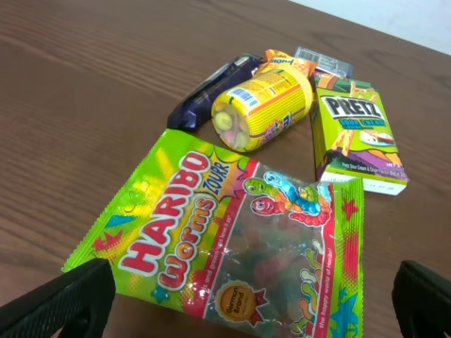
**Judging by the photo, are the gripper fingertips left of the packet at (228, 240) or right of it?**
right

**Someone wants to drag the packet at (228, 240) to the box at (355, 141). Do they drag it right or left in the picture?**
right

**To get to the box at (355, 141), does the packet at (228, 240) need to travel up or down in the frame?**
up

